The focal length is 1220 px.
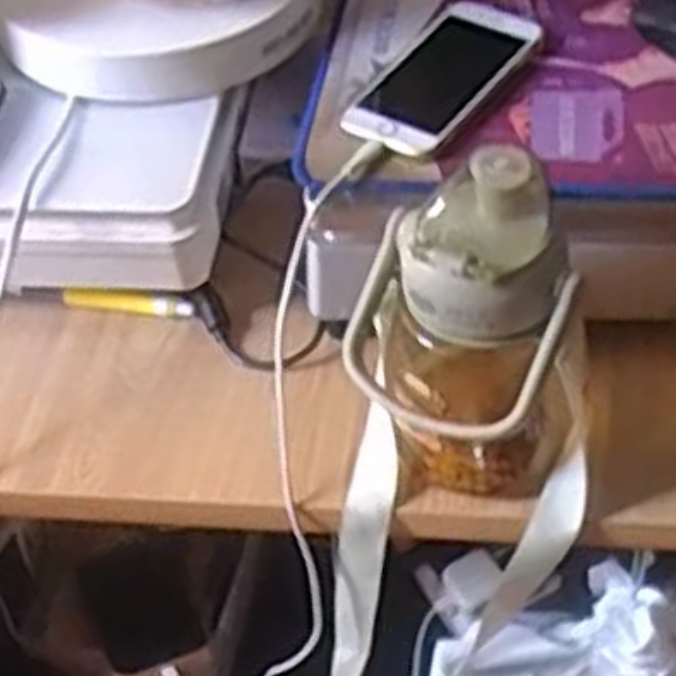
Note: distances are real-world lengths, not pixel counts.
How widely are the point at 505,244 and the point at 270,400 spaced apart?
0.706 ft

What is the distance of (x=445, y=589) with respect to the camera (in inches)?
38.71

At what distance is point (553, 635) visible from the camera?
0.825 m

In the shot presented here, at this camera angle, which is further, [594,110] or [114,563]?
[114,563]

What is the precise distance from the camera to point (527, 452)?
2.134 ft

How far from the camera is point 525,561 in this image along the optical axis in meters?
0.665

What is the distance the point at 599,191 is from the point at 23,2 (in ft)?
1.282

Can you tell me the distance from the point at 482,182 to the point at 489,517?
0.634 ft

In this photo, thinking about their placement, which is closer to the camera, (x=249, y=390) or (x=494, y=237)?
(x=494, y=237)

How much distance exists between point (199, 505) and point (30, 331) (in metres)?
0.181

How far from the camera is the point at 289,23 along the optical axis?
77.3cm

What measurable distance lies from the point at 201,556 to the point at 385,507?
0.329m

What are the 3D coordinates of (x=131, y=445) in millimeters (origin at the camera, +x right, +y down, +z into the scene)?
(-120, 63, 718)

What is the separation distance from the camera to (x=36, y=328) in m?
0.787

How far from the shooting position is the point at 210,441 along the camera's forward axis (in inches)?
27.83

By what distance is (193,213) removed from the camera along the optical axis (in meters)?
0.714

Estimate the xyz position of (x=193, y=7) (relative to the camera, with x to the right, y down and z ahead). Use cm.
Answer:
(-9.0, -20.5, 76.9)

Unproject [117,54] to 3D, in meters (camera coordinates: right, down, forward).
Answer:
(-0.132, -0.170, 0.744)

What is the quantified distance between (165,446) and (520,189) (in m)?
0.270

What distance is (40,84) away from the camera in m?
0.787

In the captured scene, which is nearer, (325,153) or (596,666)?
(325,153)

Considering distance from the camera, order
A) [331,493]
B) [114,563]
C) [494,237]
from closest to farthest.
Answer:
1. [494,237]
2. [331,493]
3. [114,563]

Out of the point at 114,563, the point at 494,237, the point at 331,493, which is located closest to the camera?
the point at 494,237
